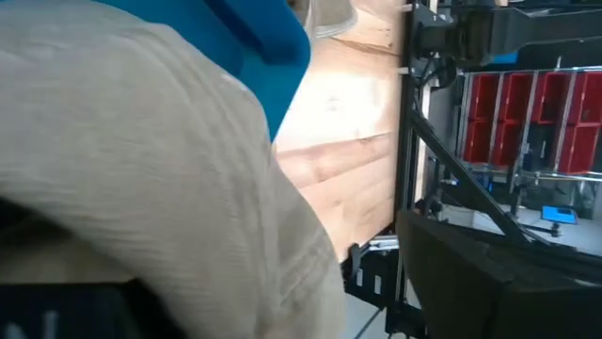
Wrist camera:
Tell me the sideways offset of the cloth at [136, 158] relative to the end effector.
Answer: 4.9 cm to the left.
